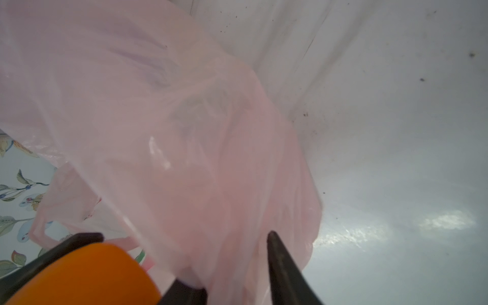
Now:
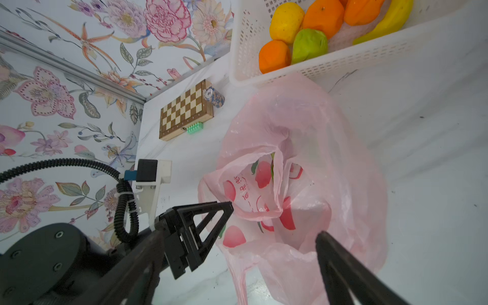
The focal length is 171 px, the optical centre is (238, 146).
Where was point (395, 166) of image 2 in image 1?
[300, 71]
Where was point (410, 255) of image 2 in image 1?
[351, 201]
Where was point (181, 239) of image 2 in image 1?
moved
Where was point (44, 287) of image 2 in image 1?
moved
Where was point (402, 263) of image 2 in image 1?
[344, 215]
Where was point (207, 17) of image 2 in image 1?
out of view
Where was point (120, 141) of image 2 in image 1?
[43, 185]
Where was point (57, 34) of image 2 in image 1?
out of view
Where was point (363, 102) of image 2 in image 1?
out of view
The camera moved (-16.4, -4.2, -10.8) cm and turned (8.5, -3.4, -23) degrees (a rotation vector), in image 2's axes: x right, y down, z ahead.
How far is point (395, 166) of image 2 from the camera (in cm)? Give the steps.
Same point in image 1: (300, 71)
Lens distortion: small
Corrected for the turn = (300, 71) rotated by (-8.5, 3.4, 23) degrees = (328, 128)
Shift in x = 328 - 395 = -67 px
Pixels from centre = 328 - 238 = 90 px
Depth = (focal length · move right - pixels from centre · move ahead) / shift = (171 · (-16.4) - 90 · (-10.8)) / (-67) = (-2804.4 - (-972)) / (-67) = -1832.4 / (-67) = 27.3 cm
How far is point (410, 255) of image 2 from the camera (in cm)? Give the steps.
Same point in image 1: (351, 201)
Lens distortion: small, but non-square pixels can throw off triangulation
Estimated depth ≈ 23.7 cm
